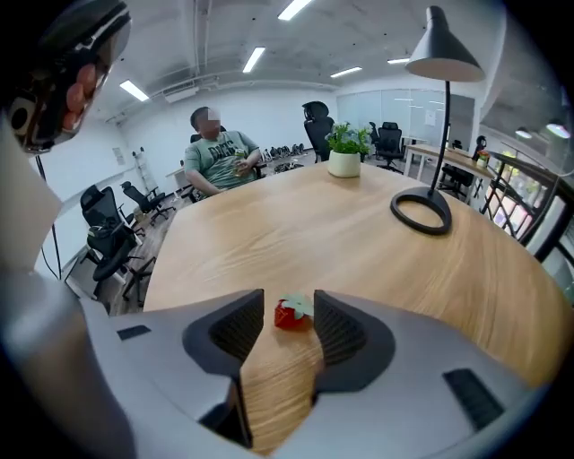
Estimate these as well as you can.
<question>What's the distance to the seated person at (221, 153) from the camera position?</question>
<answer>83.4 centimetres</answer>
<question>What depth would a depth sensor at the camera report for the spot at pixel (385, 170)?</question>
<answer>44.1 centimetres</answer>
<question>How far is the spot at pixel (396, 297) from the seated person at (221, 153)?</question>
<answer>111.6 centimetres</answer>
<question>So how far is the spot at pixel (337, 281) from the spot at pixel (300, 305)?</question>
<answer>6.1 centimetres</answer>
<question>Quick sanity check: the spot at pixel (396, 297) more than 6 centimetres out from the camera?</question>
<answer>Yes</answer>
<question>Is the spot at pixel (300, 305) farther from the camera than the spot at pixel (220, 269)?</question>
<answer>No</answer>
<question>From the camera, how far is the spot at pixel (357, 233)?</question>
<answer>21.8 centimetres</answer>
